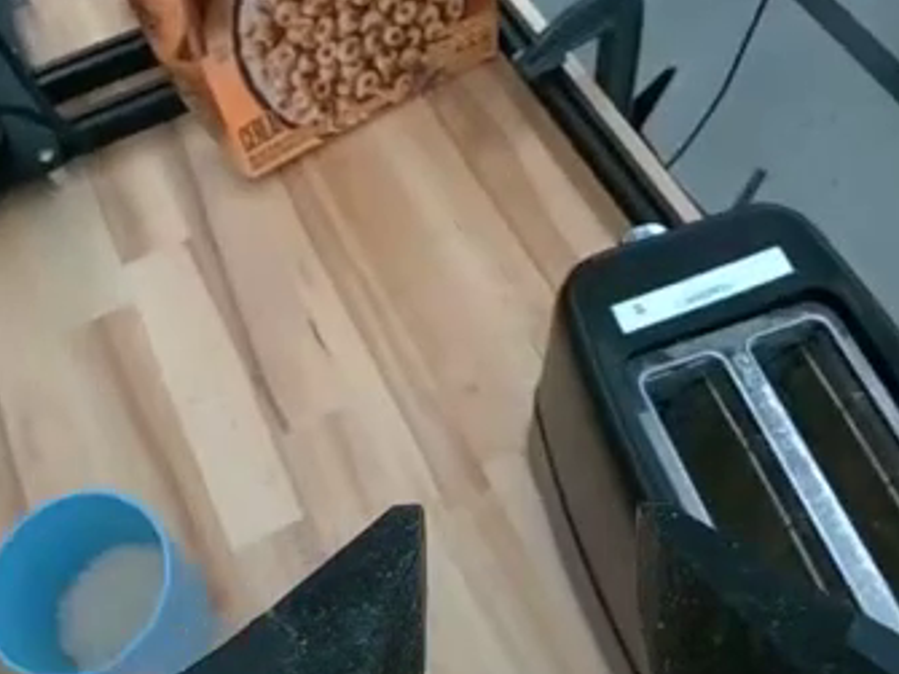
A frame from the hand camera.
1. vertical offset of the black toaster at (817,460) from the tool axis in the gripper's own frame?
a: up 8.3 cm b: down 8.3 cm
b
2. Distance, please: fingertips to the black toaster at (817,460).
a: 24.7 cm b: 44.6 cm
a
